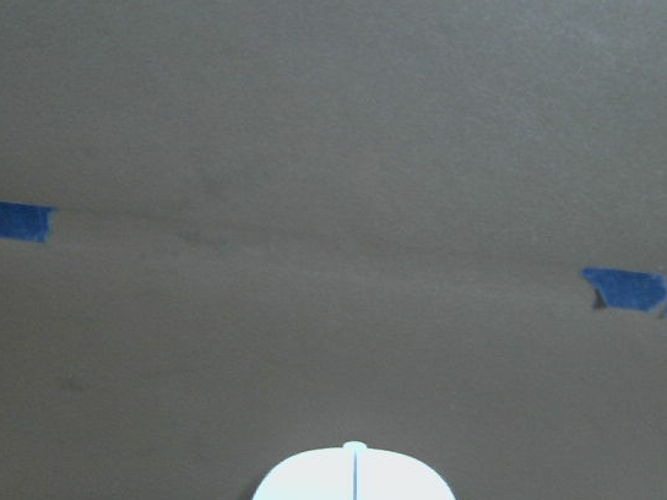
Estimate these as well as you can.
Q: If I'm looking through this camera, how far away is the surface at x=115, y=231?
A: 15.3 cm
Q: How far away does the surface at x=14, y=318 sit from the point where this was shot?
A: 15.5 cm
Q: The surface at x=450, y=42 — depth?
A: 14.9 cm
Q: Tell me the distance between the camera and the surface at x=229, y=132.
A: 15.1 cm
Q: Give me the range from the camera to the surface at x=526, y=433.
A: 15.3 cm
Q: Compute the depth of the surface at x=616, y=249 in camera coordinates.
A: 15.0 cm
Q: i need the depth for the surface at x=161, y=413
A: 15.5 cm
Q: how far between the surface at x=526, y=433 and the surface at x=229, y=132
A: 11.2 cm
